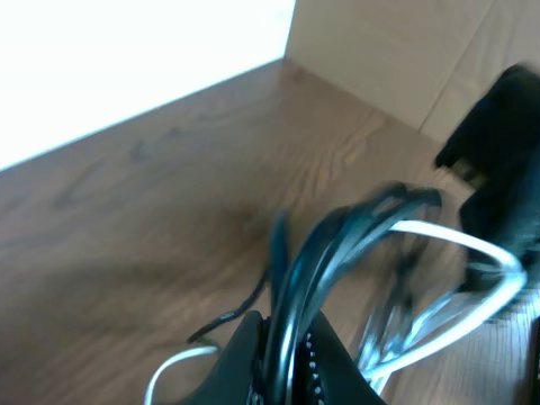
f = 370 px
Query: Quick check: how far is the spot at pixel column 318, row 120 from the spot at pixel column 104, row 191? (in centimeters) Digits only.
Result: 47
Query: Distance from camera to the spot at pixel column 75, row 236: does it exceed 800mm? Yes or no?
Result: no
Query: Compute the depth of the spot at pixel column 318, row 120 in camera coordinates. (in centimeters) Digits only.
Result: 80
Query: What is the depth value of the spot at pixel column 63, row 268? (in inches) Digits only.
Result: 17
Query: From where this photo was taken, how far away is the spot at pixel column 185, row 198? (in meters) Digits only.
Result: 0.56
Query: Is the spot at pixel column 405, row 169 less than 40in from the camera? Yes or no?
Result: yes
